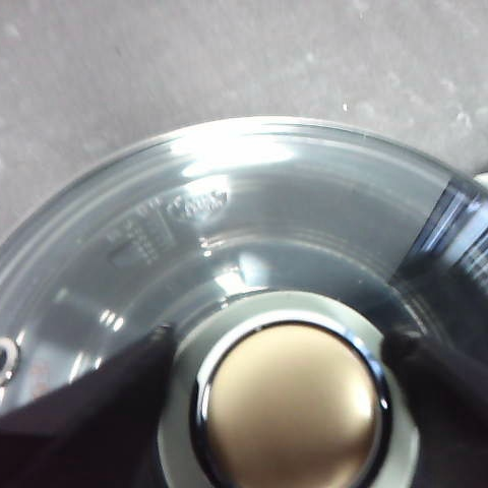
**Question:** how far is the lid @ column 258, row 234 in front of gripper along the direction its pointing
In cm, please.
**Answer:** Around 10.0 centimetres

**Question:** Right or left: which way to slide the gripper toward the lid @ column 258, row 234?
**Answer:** Left

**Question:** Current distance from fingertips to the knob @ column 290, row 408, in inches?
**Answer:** Around 1.0 inches

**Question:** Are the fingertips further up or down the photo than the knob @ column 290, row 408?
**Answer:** Up

